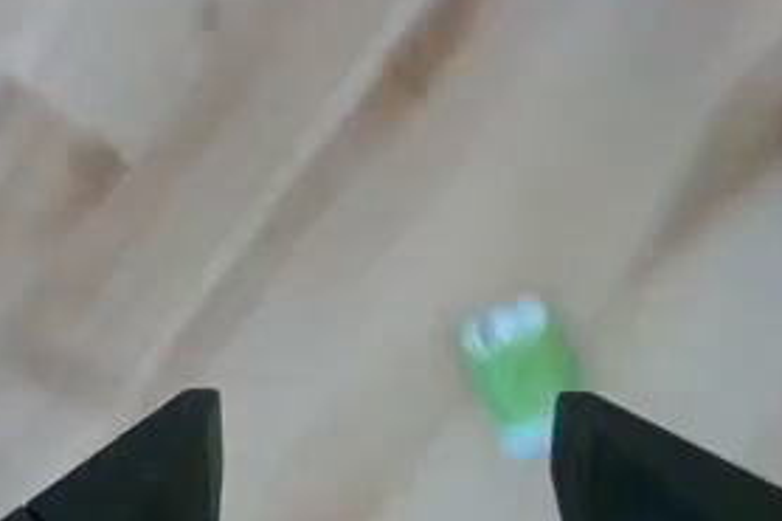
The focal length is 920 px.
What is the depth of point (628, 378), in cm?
29.9
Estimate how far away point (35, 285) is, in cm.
27.9
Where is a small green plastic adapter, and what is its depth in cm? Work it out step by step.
Pixel: (516, 364)
Endpoints: (478, 399), (575, 353)
Apparent size = sqrt((575 - 478)^2 + (399 - 353)^2) = 107 px
Real size: about 3.4 cm
Depth = focal length * real size / apparent size = 920 * 3.4 / 107 = 29.2 cm
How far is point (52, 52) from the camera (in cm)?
26.7
